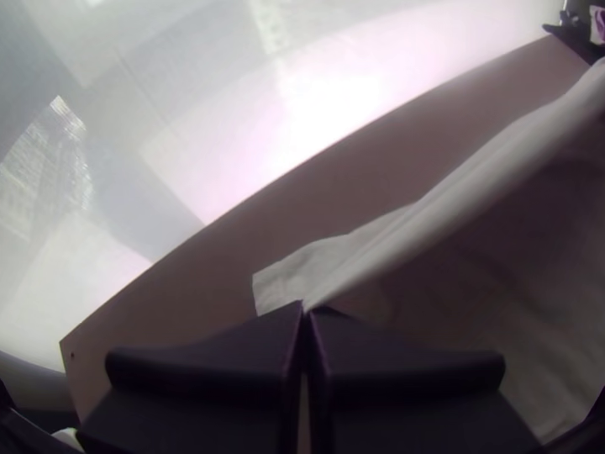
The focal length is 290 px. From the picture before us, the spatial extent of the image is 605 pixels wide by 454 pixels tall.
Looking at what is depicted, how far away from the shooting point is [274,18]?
25.1 cm

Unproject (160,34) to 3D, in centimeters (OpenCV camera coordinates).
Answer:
(-13.4, -18.3, 20.4)

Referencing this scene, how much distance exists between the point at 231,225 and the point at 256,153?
0.566 ft

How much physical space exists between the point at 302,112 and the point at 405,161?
19.0 centimetres

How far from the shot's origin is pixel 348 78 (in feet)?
1.180

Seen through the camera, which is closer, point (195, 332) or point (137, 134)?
point (195, 332)

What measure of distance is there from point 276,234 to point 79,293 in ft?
1.221

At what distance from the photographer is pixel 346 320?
2.95 inches

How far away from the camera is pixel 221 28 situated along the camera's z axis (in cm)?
23.3

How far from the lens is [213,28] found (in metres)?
0.229

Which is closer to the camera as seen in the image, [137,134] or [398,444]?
[398,444]

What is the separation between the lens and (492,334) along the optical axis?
0.157 metres

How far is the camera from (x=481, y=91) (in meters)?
0.251

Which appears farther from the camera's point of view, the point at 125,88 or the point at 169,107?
the point at 169,107

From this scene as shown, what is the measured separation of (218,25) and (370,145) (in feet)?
0.632

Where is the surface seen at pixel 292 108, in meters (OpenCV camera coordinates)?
(-0.013, -0.155, 0.356)

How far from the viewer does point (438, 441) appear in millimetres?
30
